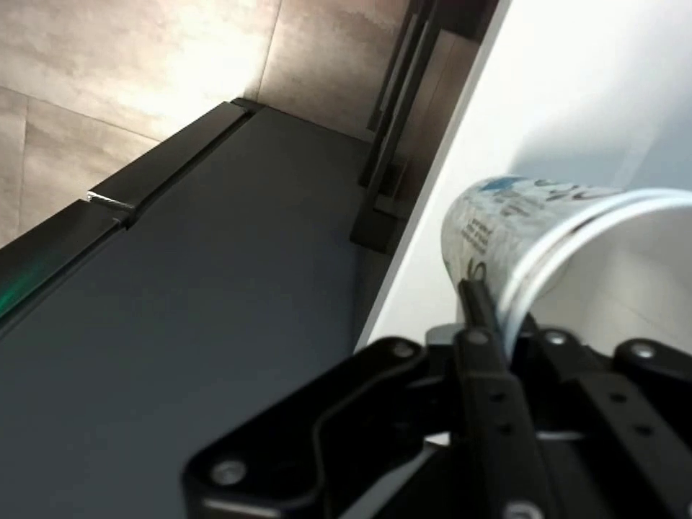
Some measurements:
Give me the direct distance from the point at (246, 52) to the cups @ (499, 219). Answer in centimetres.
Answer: My estimate is 108.6 centimetres.
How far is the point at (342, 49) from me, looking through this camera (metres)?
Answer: Roughly 1.114 metres from the viewpoint.
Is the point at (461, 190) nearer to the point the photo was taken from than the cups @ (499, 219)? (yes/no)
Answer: no
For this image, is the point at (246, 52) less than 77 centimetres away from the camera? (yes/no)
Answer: no
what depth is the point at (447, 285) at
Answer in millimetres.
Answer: Its depth is about 352 millimetres.
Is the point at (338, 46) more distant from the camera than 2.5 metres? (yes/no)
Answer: no
